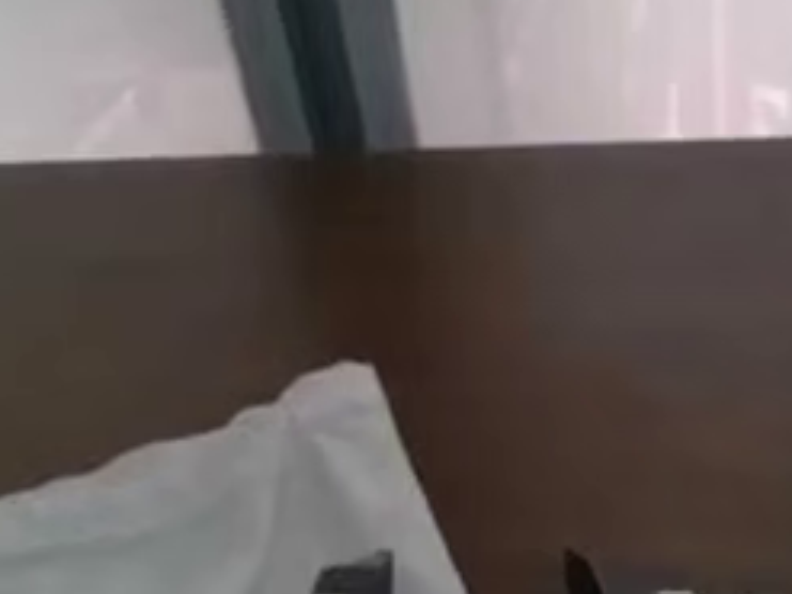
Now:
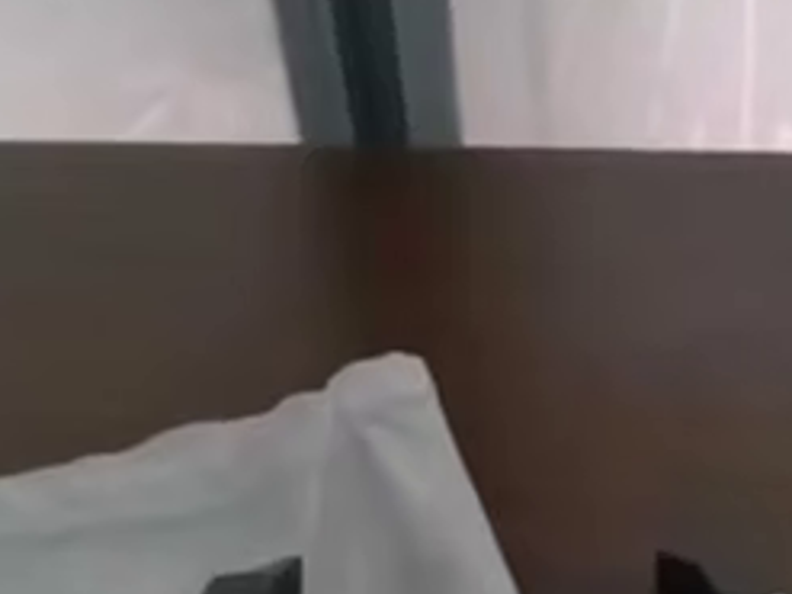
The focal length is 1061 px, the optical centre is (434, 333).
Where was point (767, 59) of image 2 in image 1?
[733, 17]
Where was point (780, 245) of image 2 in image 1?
[731, 226]
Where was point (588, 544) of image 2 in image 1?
[535, 547]
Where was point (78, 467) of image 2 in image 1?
[44, 490]
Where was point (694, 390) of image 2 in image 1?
[642, 382]
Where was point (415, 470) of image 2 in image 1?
[366, 481]
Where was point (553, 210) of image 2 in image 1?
[507, 198]
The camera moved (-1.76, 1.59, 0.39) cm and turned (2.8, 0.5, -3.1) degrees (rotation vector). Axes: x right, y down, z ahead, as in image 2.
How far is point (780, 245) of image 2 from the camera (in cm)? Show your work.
Same point in image 1: (731, 226)
Lens distortion: small
Corrected for the turn = (731, 226) rotated by (-2.8, -0.5, 3.1) degrees = (724, 294)
Parallax in x = 724 - 780 = -56 px
Pixels from centre = 724 - 434 = 290 px
Depth = (focal length × move right - pixels from centre × move ahead) / parallax = (1061 × (-1.76) - 290 × 0.39) / (-56) = (-1867.36 - 113.1) / (-56) = -1980.46 / (-56) = 35.4 cm
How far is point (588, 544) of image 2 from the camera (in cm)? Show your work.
Same point in image 1: (535, 547)
Lens distortion: small
Corrected for the turn = (535, 547) rotated by (-2.8, -0.5, 3.1) degrees = (514, 606)
Parallax in x = 514 - 588 = -74 px
Pixels from centre = 514 - 434 = 80 px
Depth = (focal length × move right - pixels from centre × move ahead) / parallax = (1061 × (-1.76) - 80 × 0.39) / (-74) = (-1867.36 - 31.2) / (-74) = -1898.56 / (-74) = 25.7 cm
